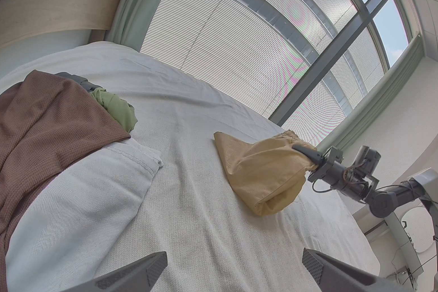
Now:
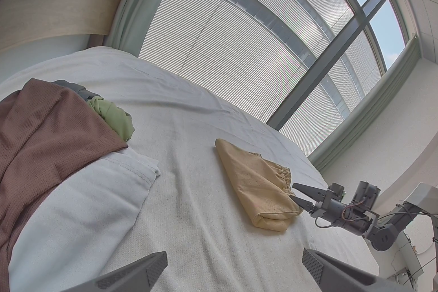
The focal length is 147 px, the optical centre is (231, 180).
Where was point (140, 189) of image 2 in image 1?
[143, 179]
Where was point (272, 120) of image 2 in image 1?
[273, 116]
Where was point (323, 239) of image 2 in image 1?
[326, 234]
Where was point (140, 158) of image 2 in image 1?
[142, 148]
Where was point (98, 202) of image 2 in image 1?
[100, 190]
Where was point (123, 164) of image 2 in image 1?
[126, 154]
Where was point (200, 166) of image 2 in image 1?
[202, 158]
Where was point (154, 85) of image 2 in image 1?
[156, 79]
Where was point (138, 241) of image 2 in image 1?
[140, 232]
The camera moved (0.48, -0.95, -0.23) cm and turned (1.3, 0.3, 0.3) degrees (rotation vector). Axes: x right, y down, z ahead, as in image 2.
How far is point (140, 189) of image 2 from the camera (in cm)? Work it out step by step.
Match in image 1: (143, 179)
Lens distortion: too large to triangulate
Depth by eye ~ 18.7 cm
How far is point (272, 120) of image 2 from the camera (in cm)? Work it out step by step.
Match in image 1: (273, 116)
Lens distortion: small
Without the rotation = (273, 116) rotated by (-1.3, -0.3, -0.3) degrees = (271, 120)
Disparity in x = 271 - 272 = -1 px, too small to triangulate
Depth by eye ~ 141.4 cm
